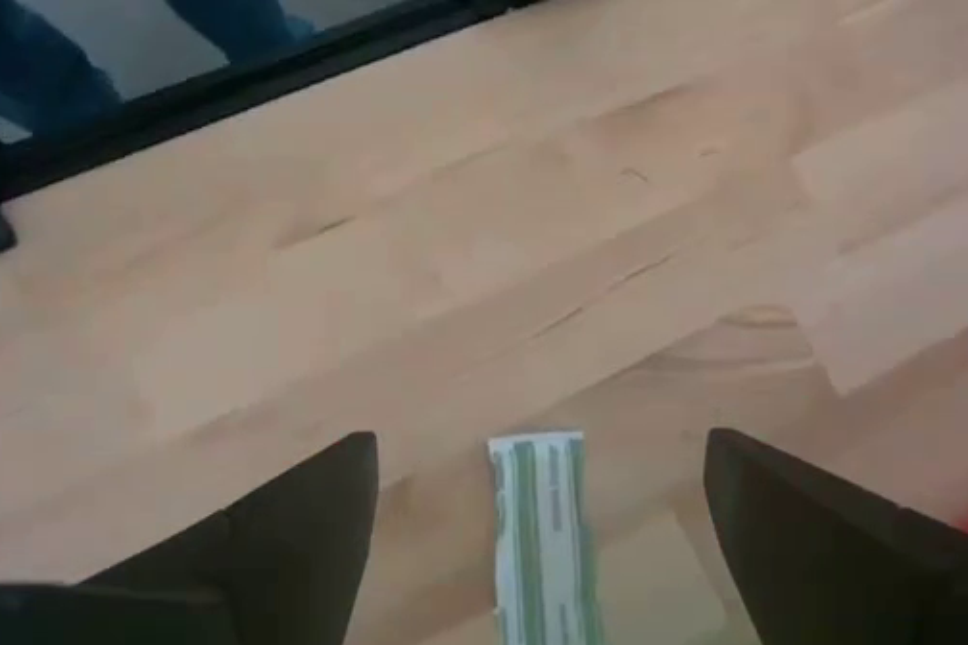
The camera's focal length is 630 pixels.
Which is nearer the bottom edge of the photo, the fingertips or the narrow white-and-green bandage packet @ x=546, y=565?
the narrow white-and-green bandage packet @ x=546, y=565
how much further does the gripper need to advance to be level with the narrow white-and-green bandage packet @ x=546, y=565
roughly 7.6 cm
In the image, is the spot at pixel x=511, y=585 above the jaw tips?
no
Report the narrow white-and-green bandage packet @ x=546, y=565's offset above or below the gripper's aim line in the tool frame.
8.6 cm down
